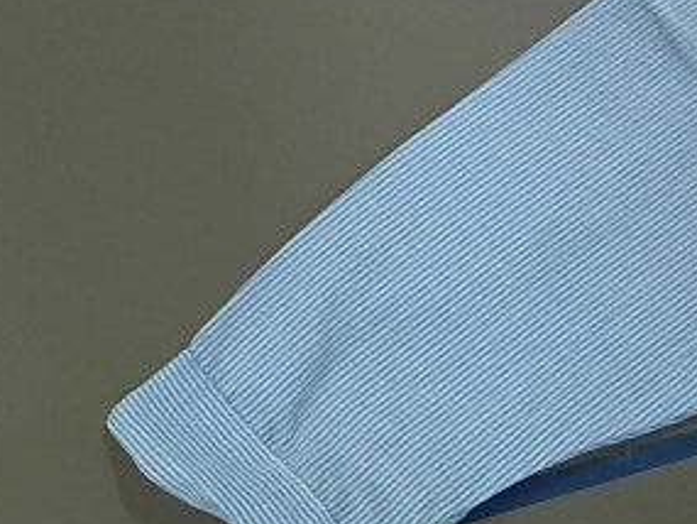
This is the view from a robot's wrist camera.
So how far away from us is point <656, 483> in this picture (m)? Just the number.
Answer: 0.455
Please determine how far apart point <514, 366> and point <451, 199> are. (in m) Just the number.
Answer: 0.072
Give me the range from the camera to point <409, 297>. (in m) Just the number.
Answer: 0.457
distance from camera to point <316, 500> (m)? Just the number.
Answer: 0.422
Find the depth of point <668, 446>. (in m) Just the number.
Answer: 0.459
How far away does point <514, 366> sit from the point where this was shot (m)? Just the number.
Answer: 0.456
